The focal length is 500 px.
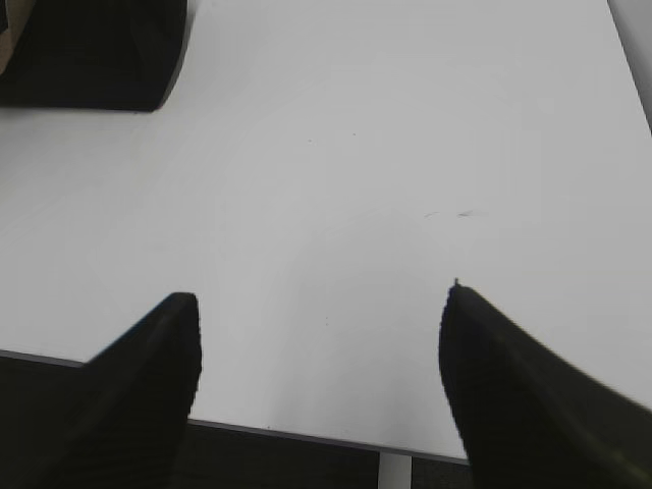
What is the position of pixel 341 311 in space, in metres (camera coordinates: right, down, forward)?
(0.009, 0.059, 0.344)

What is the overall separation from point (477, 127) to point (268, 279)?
0.231m

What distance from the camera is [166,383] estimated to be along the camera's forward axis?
0.316 ft

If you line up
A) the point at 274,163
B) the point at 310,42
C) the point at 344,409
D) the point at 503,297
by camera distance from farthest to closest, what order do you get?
the point at 310,42
the point at 274,163
the point at 503,297
the point at 344,409

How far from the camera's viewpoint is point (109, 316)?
1.102 feet

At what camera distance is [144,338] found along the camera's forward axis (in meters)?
0.093

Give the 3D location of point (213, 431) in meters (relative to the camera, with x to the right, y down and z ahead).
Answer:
(-0.079, 0.141, 0.346)

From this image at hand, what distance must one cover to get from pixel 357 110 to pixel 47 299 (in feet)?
0.934

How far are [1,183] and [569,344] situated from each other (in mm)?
433

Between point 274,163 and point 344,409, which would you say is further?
point 274,163

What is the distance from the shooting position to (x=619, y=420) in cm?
6.9

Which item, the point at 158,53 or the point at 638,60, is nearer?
the point at 158,53

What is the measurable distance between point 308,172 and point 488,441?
0.327 m

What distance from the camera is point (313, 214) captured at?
38.6cm

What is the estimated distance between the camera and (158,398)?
0.304ft

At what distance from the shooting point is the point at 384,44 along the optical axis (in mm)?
497

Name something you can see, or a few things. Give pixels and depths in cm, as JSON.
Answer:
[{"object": "bag", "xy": [91, 51], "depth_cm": 40.7}]

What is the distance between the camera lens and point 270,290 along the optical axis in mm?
350
